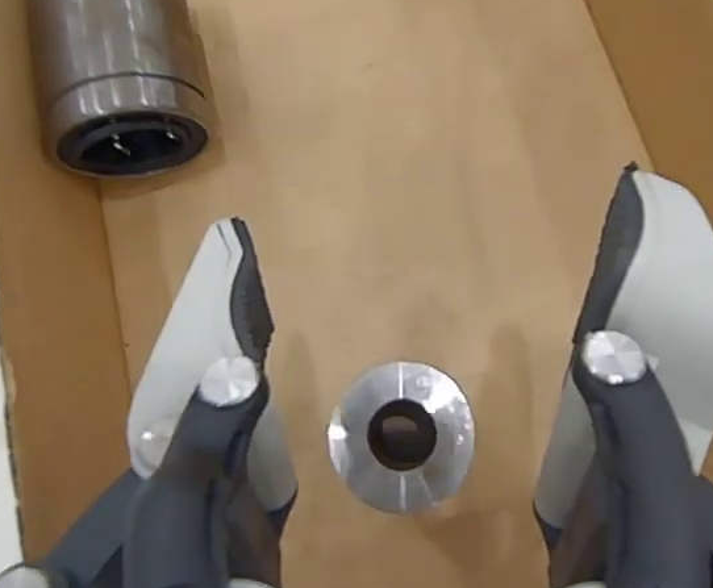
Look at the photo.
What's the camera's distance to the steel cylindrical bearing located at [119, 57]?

197 millimeters

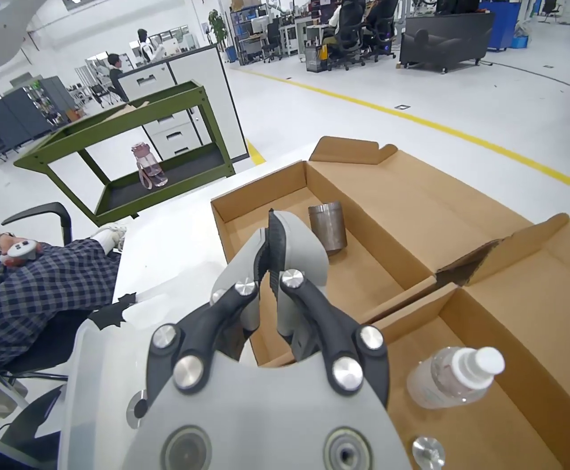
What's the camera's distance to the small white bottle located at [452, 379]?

134 millimeters

